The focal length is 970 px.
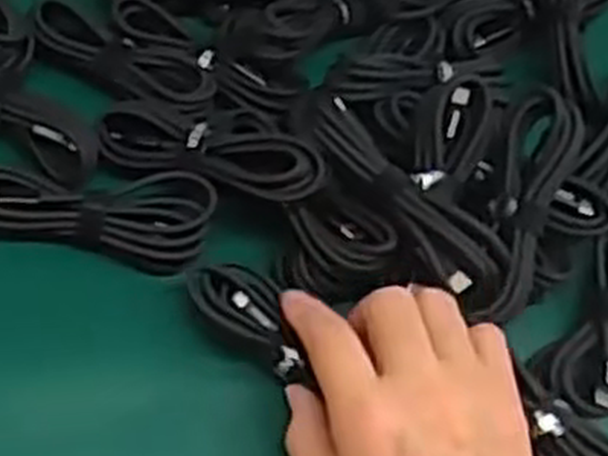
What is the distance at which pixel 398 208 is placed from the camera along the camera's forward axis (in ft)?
1.460

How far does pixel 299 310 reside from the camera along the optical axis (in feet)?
1.379

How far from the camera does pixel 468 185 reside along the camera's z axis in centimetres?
48.8

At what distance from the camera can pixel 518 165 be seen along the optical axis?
48.1 cm

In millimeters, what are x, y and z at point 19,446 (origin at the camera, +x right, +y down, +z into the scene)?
(-117, 91, 389)

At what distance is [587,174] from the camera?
1.715 ft

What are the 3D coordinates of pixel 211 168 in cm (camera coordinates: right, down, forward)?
(-4.4, -2.7, 45.6)

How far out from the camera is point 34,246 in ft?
1.475

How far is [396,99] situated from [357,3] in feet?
0.270

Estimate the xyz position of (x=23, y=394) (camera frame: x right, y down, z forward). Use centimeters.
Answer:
(-11.9, 7.2, 40.4)

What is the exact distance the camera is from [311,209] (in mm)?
458

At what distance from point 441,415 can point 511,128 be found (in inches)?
6.40

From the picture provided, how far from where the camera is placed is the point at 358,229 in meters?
0.452

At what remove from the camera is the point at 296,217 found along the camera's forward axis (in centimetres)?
45.6
